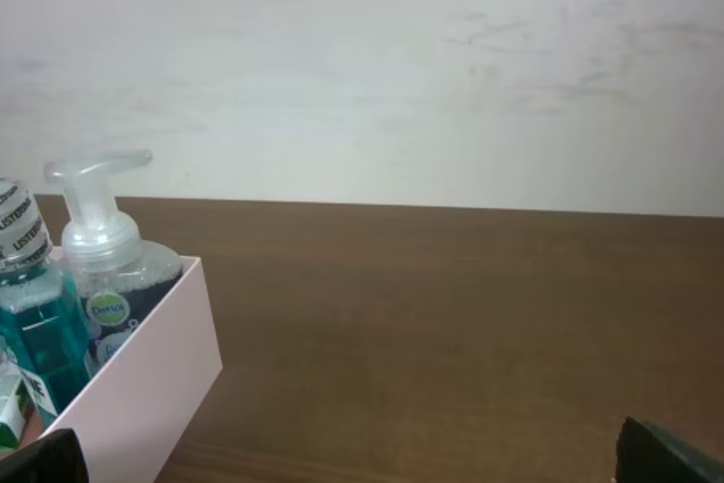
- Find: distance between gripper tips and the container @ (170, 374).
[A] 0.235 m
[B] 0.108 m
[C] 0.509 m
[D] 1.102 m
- [A]
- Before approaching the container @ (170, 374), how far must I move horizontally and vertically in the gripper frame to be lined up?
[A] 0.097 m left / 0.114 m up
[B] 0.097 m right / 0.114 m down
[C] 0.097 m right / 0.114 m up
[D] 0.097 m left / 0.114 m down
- [D]
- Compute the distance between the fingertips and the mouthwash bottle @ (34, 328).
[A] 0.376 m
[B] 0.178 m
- [B]
